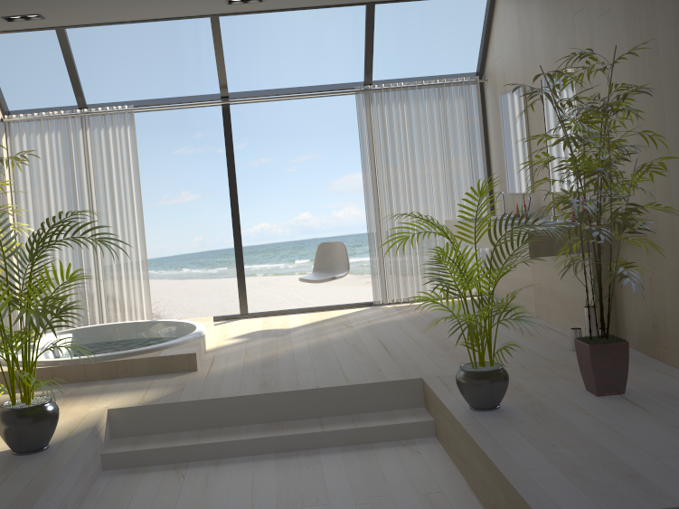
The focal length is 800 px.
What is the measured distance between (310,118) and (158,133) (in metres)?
3.37

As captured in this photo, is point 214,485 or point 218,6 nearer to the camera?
point 214,485

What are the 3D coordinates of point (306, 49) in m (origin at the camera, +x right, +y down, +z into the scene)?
(-0.72, -4.58, 17.60)

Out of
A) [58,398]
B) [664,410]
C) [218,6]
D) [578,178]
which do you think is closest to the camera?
[664,410]

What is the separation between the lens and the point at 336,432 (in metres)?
4.48

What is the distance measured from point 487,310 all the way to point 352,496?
106 cm

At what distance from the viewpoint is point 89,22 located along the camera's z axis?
6.61m

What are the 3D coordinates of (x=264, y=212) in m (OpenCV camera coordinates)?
(-1.68, -0.95, 17.82)

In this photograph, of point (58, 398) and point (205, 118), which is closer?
point (58, 398)

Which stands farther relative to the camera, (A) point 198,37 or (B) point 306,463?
(A) point 198,37

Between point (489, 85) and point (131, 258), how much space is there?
3.72m

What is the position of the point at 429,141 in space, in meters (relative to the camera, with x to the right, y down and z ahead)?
(0.86, -1.08, 7.63)

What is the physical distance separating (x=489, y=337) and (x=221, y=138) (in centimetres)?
1428

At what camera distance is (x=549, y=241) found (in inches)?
204

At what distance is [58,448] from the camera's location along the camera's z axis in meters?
3.93

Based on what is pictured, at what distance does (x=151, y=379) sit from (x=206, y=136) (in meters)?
12.8

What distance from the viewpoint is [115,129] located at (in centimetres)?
730

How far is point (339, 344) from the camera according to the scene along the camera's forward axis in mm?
6019

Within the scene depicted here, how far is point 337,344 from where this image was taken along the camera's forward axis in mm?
5990

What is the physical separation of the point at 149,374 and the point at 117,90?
41.8 ft

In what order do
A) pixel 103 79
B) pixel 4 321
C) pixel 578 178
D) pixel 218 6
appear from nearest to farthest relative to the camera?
1. pixel 578 178
2. pixel 218 6
3. pixel 4 321
4. pixel 103 79

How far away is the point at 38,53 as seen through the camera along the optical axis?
1606cm

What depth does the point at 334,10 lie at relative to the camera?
690 inches
